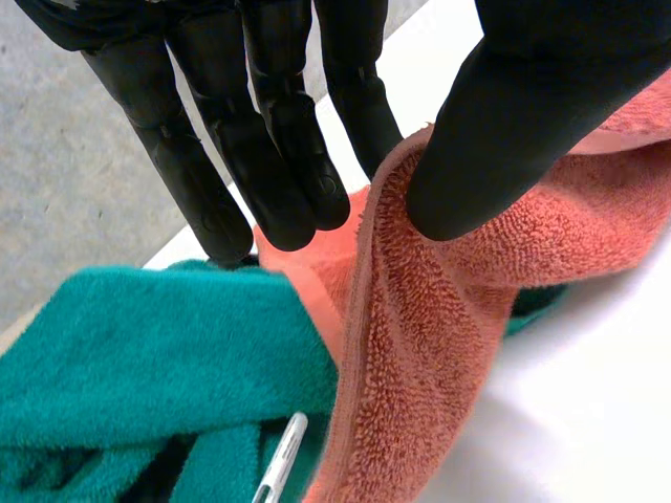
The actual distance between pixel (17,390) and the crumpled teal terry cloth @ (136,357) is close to 7.4 centimeters.
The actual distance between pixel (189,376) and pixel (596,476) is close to 19.3 centimeters.
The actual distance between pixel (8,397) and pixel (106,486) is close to 8.3 centimeters.
